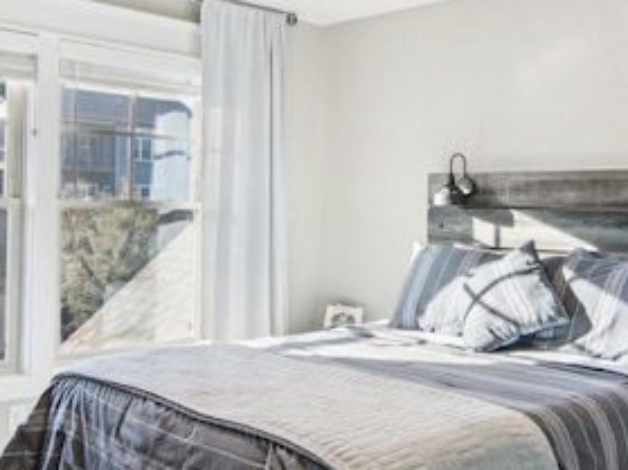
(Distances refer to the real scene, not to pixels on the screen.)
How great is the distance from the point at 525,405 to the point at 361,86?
283cm

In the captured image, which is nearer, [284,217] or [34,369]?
[34,369]

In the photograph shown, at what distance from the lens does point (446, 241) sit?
13.6 ft

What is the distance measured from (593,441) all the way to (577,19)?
213 centimetres

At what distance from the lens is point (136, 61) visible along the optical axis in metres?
4.10

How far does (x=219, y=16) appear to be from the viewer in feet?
14.1

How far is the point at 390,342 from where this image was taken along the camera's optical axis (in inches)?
131

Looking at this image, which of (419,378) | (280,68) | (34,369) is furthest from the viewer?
(280,68)

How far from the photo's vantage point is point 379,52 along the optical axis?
181 inches

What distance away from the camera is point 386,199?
458cm

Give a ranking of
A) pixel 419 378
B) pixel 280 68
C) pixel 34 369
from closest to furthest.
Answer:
pixel 419 378 < pixel 34 369 < pixel 280 68

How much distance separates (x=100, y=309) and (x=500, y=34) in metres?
2.40

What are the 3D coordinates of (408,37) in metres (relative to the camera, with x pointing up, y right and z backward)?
(1.09, 0.52, -4.42)

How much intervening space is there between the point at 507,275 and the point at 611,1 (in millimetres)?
1325

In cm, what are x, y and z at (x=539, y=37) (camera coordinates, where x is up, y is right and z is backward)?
(95, 108, -377)

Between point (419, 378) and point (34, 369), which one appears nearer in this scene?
point (419, 378)

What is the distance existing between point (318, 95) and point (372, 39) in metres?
0.49

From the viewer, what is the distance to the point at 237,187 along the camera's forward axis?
4373 millimetres

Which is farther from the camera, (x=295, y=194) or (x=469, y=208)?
(x=295, y=194)

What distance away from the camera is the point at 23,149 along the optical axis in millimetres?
3814

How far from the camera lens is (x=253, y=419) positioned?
6.81ft

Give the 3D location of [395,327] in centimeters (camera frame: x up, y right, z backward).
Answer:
(-41, 37, -369)

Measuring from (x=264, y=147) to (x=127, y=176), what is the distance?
0.74 meters
